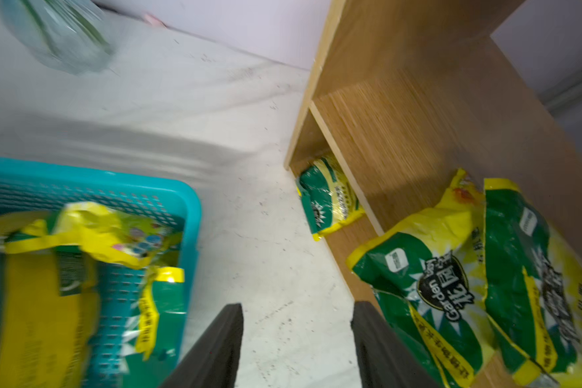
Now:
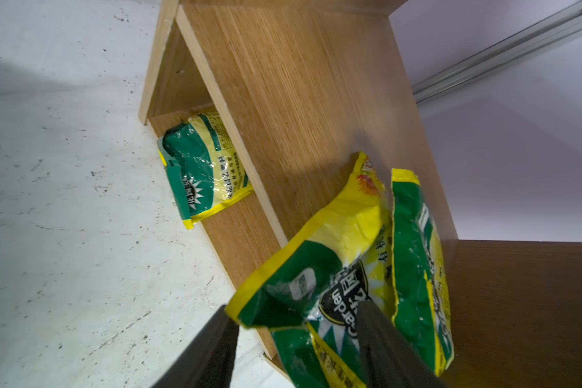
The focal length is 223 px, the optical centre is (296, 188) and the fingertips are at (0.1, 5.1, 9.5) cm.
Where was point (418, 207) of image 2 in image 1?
[516, 210]
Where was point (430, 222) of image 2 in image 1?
[543, 227]
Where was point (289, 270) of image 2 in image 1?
[385, 247]
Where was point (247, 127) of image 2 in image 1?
[353, 162]
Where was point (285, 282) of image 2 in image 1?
[381, 254]
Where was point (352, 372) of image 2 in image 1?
[449, 344]
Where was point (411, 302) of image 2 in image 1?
[504, 290]
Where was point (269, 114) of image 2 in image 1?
[368, 151]
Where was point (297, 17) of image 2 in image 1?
[386, 77]
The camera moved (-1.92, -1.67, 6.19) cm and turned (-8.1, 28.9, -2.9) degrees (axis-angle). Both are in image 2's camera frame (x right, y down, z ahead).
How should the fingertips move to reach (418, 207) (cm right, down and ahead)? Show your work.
Match in image 1: (516, 210)
Lens distortion: small
With the camera's turn undone = (516, 210) rotated by (8.1, -28.9, 2.9) degrees = (358, 182)
Shift in x = 358 − 418 = -60 px
Pixels from centre = 358 − 296 = 62 px
Depth = (focal length × move right − pixels from centre × move ahead) / shift = (223 × (-1.92) − 62 × 6.19) / (-60) = (-428.16 − 383.78) / (-60) = -811.94 / (-60) = 13.5 cm
Right of the camera ≈ 7.4 cm
Down from the camera ≈ 1.0 cm
Offset = (right, down, depth) − fingertips = (7.4, 1.0, 13.5) − (0.1, 5.1, 9.5) = (7.3, -4.1, 4.0) cm
If I closed now, would that point be between the fingertips? no
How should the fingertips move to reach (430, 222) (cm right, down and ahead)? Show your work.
Match in image 1: (543, 227)
Lens distortion: small
With the camera's turn undone = (543, 227) rotated by (8.1, -28.9, 2.9) degrees = (371, 194)
Shift in x = 371 − 430 = -59 px
Pixels from centre = 371 − 296 = 75 px
Depth = (focal length × move right − pixels from centre × move ahead) / shift = (223 × (-1.92) − 75 × 6.19) / (-59) = (-428.16 − 464.25) / (-59) = -892.41 / (-59) = 15.1 cm
Right of the camera ≈ 9.1 cm
Down from the camera ≈ 2.1 cm
Offset = (right, down, depth) − fingertips = (9.1, 2.1, 15.1) − (0.1, 5.1, 9.5) = (9.0, -3.0, 5.6) cm
If I closed now, would that point be between the fingertips? no
